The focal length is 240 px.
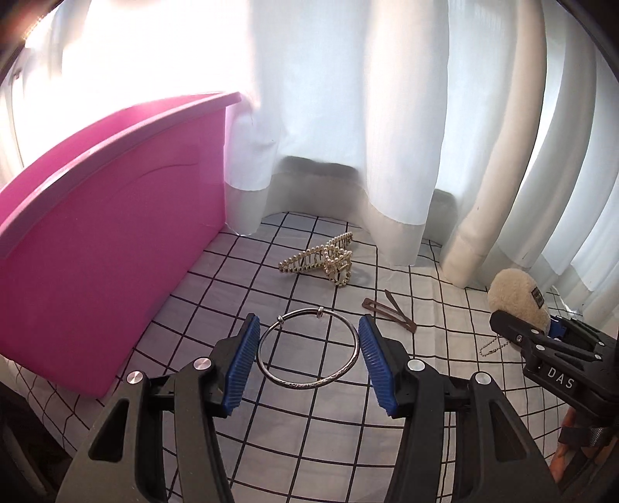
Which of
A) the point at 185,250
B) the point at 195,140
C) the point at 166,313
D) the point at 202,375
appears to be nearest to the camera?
the point at 202,375

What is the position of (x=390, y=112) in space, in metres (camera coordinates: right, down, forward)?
(0.080, -0.144, 0.193)

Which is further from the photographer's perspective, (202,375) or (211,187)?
(211,187)

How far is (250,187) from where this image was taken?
27.8cm

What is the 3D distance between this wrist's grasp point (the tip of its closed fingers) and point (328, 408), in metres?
0.109

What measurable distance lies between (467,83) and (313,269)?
0.321m

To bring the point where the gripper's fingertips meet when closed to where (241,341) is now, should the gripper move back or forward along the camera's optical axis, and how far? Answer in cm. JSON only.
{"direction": "back", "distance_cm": 4.2}

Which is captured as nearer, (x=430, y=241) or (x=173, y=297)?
(x=173, y=297)

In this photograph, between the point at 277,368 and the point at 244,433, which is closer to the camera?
the point at 244,433

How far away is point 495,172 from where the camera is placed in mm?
187

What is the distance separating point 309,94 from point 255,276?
24.4cm

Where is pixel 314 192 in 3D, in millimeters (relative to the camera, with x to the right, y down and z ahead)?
(8, -99, 347)

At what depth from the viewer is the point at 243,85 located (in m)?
0.199

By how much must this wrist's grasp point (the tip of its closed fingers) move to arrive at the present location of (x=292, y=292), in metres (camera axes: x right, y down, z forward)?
(-0.019, 0.004, 0.132)

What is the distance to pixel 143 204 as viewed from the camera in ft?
0.513

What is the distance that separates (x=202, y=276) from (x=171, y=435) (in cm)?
18.5

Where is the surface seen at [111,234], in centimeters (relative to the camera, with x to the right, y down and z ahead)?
(-14.6, -1.7, 12.9)

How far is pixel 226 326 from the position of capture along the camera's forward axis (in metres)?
0.224

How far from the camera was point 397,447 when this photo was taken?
15.0cm

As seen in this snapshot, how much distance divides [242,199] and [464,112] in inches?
12.45

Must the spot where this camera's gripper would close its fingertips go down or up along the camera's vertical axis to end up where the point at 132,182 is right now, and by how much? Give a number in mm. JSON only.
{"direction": "up", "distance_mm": 91}

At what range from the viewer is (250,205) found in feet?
0.970

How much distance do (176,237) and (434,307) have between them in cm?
30.8

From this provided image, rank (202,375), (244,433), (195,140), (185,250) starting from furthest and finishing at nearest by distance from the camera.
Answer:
(185,250) > (195,140) > (244,433) > (202,375)

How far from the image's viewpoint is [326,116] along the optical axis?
27.3cm

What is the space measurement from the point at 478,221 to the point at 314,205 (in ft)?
0.780

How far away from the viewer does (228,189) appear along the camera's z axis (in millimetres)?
287
